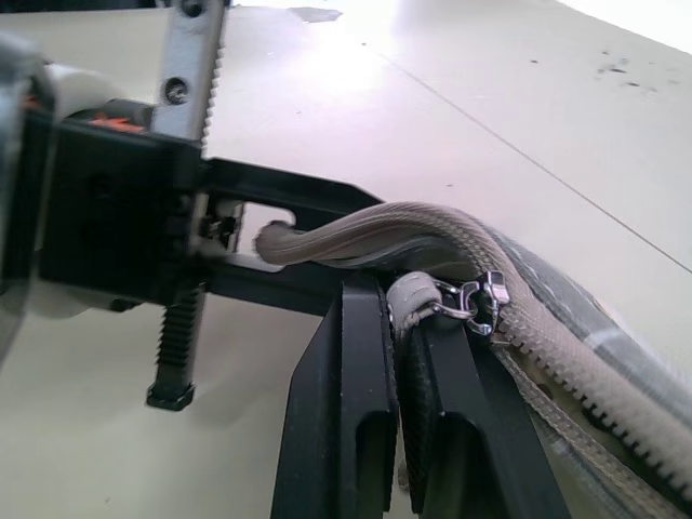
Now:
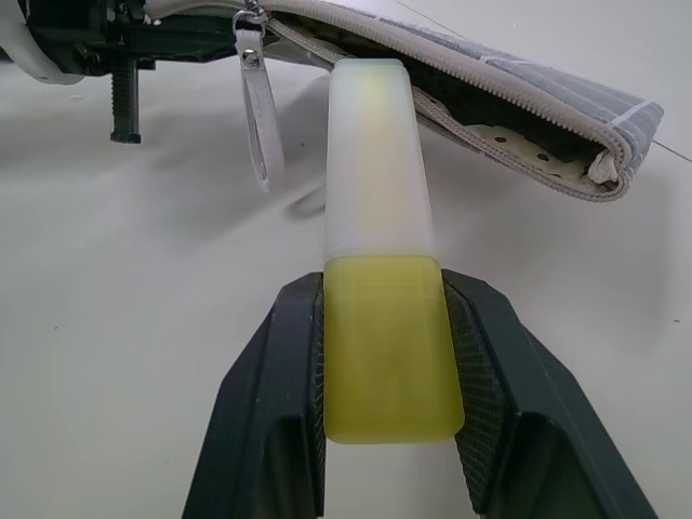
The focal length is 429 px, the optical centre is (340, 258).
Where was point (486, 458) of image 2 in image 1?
on the gripper
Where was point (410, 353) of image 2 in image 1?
out of view
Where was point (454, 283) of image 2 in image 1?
on the gripper
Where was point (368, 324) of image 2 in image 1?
out of view
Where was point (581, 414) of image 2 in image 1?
on the gripper
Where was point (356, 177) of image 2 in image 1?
out of view
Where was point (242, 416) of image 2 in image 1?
on the gripper
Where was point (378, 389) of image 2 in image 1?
out of view
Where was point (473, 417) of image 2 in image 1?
on the gripper
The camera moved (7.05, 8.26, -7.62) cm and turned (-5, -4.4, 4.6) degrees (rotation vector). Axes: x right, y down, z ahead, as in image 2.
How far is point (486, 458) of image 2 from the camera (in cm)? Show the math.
Same point in image 1: it moves with the camera, so can't triangulate
Depth by eye ≈ 6.4 cm
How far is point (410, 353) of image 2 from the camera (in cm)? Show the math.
Same point in image 1: out of view, so can't triangulate
Depth by eye ≈ 7.7 cm
